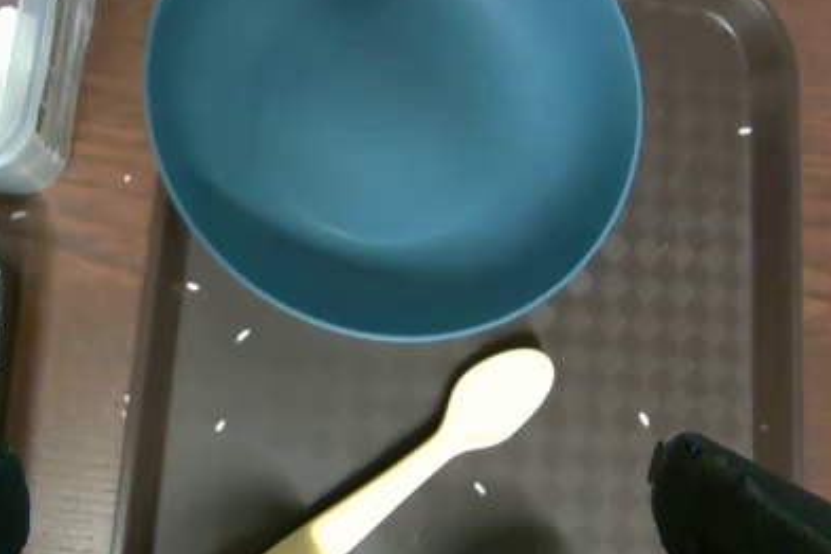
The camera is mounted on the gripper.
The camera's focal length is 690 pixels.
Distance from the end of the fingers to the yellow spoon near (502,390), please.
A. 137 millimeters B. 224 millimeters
B. 224 millimeters
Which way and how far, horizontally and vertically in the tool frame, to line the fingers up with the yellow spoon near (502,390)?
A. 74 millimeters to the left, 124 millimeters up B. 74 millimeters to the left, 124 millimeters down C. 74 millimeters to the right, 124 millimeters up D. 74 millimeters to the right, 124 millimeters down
D. 74 millimeters to the right, 124 millimeters down
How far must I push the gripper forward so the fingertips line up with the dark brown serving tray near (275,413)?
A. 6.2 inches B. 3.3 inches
A. 6.2 inches
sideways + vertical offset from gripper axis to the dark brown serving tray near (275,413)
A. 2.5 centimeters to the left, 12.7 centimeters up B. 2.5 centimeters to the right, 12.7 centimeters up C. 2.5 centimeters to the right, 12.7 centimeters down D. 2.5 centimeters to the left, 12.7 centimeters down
D. 2.5 centimeters to the left, 12.7 centimeters down
